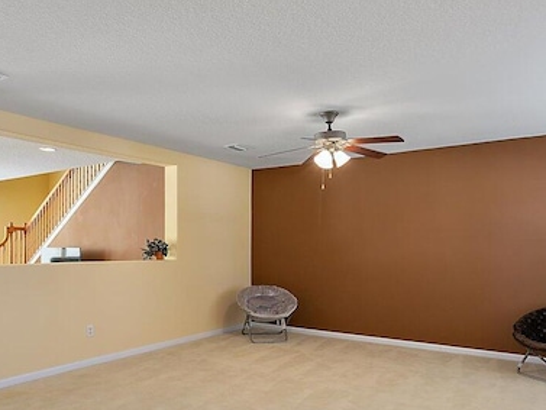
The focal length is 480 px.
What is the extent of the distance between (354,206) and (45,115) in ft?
12.9

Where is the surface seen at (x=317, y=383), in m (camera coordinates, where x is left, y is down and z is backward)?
(-0.41, 1.63, -4.35)

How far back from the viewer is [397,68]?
3.35 meters

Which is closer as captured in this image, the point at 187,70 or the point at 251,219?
the point at 187,70

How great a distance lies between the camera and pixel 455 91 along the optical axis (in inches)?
152

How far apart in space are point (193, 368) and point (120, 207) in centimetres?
345

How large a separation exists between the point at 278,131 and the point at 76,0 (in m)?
2.90

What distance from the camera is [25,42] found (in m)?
2.78

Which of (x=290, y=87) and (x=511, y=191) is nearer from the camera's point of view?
(x=290, y=87)

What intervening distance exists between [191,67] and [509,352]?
460cm

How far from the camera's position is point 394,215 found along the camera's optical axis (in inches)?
246

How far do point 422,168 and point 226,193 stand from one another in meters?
2.62

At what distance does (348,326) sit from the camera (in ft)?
21.2

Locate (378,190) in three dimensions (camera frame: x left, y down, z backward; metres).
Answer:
(-1.34, -0.17, -6.36)

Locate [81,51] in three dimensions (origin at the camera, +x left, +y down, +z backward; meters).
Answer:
(1.16, -0.93, -2.94)

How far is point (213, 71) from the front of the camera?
3324 millimetres

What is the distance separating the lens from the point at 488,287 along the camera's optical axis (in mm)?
5612

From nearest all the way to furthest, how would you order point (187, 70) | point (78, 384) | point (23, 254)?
1. point (187, 70)
2. point (78, 384)
3. point (23, 254)

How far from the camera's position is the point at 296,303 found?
21.0ft

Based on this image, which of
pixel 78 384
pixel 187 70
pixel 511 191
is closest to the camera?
pixel 187 70

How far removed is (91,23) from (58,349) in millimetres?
3270

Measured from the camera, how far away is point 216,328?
259 inches
